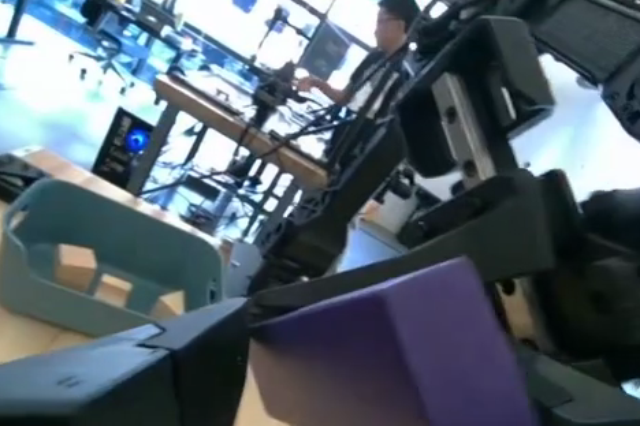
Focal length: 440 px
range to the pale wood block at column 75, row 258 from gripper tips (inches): 13.8
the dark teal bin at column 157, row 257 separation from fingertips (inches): 16.9
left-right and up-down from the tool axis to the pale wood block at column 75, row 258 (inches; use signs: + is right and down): -8.0, 3.6
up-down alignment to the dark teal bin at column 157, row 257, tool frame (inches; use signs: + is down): 5.2
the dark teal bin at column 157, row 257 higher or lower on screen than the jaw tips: higher
